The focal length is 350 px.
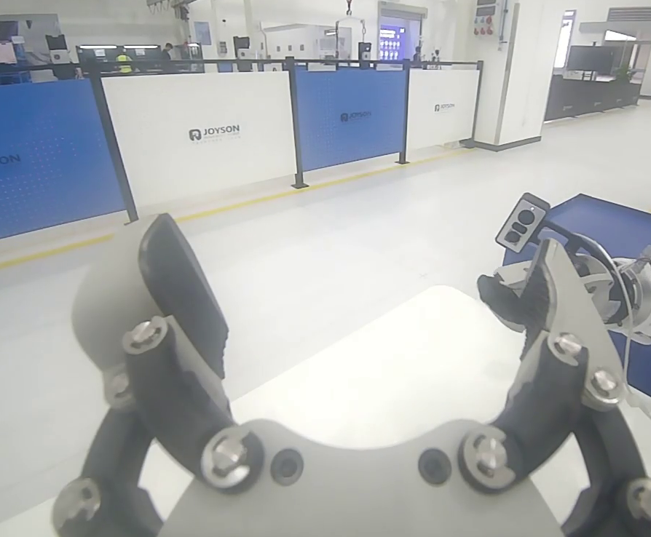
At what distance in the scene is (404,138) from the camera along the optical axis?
378.6cm

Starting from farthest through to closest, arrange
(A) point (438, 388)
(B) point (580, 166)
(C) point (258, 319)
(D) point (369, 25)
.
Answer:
(D) point (369, 25) > (B) point (580, 166) > (C) point (258, 319) > (A) point (438, 388)

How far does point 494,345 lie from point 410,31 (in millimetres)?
5977

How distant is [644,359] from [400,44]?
5.904m

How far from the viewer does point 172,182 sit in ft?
9.690

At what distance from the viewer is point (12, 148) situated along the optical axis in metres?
2.262

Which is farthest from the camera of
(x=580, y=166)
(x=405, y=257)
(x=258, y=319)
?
(x=580, y=166)

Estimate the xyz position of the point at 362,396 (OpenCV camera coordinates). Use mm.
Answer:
(65, 221, 626)

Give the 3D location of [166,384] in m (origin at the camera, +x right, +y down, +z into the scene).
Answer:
(-0.033, 0.024, 0.079)

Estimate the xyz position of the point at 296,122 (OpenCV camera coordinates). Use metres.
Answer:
(-0.279, -1.377, 3.204)

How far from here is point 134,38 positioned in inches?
198.38

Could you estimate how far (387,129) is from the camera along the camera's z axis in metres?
3.635

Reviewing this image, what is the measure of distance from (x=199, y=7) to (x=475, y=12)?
417.2cm

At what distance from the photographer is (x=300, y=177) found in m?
3.484

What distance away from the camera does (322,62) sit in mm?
3082

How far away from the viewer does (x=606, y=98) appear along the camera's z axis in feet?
16.987

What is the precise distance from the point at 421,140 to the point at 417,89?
58.2cm

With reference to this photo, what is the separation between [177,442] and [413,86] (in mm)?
4111

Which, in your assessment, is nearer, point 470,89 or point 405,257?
point 405,257

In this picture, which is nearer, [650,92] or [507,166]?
[507,166]

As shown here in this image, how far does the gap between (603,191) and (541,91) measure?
1872mm

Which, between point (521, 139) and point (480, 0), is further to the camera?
point (521, 139)

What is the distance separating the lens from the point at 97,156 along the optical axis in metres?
2.542
